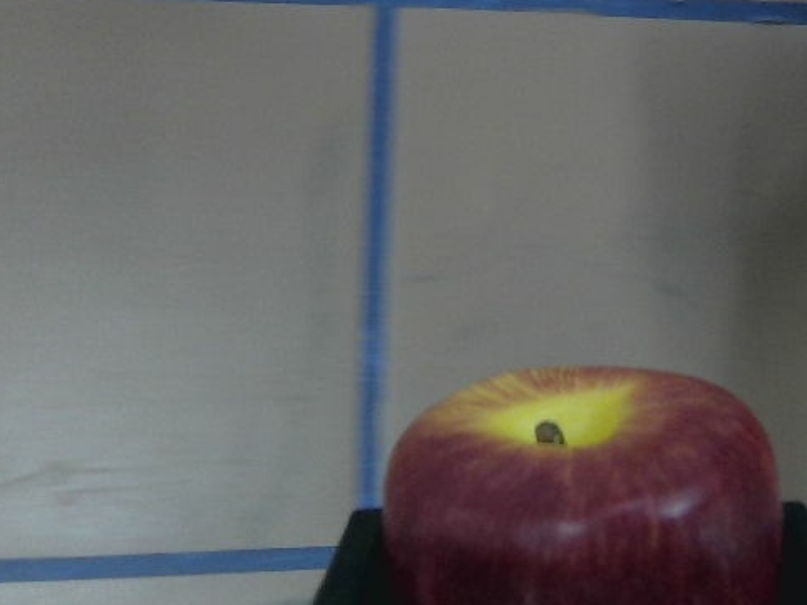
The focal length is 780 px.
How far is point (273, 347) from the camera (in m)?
0.323
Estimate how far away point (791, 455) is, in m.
0.357
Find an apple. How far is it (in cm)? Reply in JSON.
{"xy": [586, 511], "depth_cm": 11.4}
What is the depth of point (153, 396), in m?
0.318
